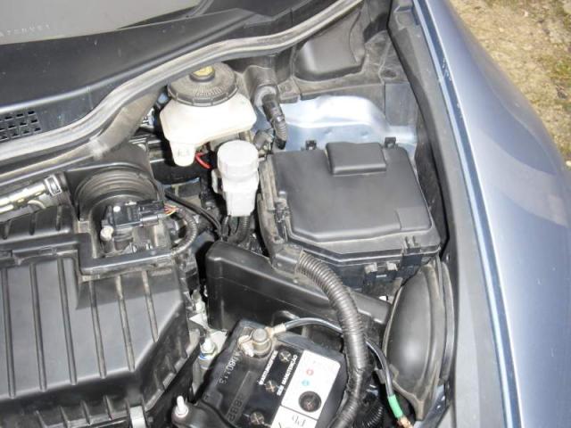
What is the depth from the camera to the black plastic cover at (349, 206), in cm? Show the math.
Edges: (259, 212), (430, 213)
Real size parallel to the image plane ~ 23.1 cm
Size in pixels = sqrt((430 - 259)**2 + (213 - 212)**2) = 171 px
Focal length ~ 630 px
Distance = focal length * real size / size in pixels = 630 * 23.1 / 171 = 85.1 cm
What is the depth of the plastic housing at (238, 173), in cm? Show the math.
Edges: (237, 139), (237, 217)
Real size parallel to the image plane ~ 10.0 cm
Size in pixels = 217 - 139 = 78 px
Distance = focal length * real size / size in pixels = 630 * 10.0 / 78 = 80.8 cm
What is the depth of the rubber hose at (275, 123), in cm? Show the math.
Edges: (265, 95), (284, 147)
Real size parallel to the image plane ~ 7.8 cm
Size in pixels = sqrt((284 - 265)**2 + (147 - 95)**2) = 55 px
Distance = focal length * real size / size in pixels = 630 * 7.8 / 55 = 89.3 cm
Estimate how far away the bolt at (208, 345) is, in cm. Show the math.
Edges: (208, 332), (208, 358)
Real size parallel to the image plane ~ 3.2 cm
Size in pixels = 358 - 332 = 26 px
Distance = focal length * real size / size in pixels = 630 * 3.2 / 26 = 77.5 cm
